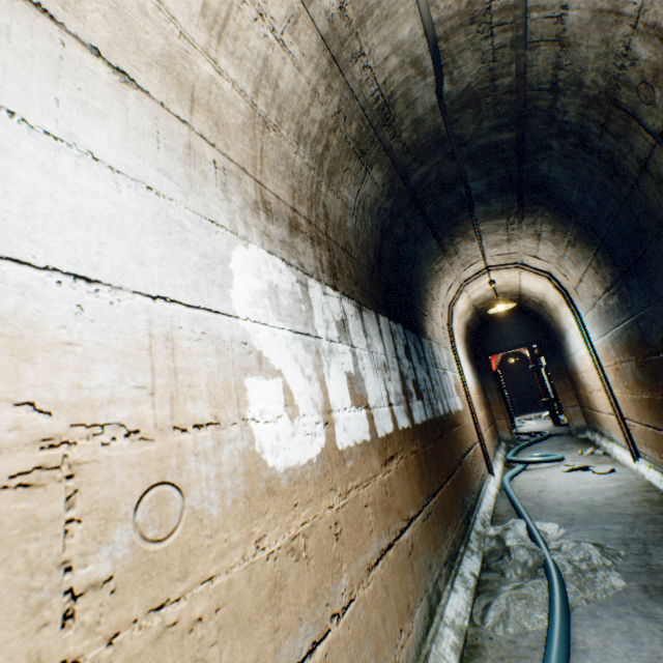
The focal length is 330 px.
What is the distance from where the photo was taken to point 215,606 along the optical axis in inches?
29.2

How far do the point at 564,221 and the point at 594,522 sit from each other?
8.98ft

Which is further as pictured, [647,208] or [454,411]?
[454,411]

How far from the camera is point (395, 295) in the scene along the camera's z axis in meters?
2.99

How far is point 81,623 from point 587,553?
116 inches

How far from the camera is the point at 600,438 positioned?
5750 millimetres

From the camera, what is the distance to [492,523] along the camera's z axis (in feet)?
10.7

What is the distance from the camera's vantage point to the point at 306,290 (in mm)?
1562

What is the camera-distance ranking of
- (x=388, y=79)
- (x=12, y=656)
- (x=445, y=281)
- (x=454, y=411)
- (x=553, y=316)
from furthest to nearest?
(x=553, y=316)
(x=445, y=281)
(x=454, y=411)
(x=388, y=79)
(x=12, y=656)

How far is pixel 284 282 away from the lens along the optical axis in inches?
55.6

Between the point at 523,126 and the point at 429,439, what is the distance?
2.37 metres

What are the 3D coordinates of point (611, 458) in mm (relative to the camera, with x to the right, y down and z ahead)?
(4085, 1850, 4832)

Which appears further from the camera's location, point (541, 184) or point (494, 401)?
point (494, 401)

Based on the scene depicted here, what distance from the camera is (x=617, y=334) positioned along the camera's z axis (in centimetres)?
325

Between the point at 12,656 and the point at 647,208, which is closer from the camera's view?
the point at 12,656

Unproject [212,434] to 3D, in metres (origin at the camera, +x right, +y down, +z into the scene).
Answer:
(-0.31, 0.27, 0.87)

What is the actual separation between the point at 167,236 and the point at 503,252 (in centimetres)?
473

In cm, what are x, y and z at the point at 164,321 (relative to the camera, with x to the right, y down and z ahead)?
(-43, -3, 84)

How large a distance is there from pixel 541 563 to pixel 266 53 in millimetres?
3327

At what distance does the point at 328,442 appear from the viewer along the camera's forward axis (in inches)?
52.8

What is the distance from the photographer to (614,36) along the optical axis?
5.01 ft

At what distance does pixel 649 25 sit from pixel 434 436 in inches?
102

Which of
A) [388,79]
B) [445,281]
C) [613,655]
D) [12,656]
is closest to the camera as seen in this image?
[12,656]
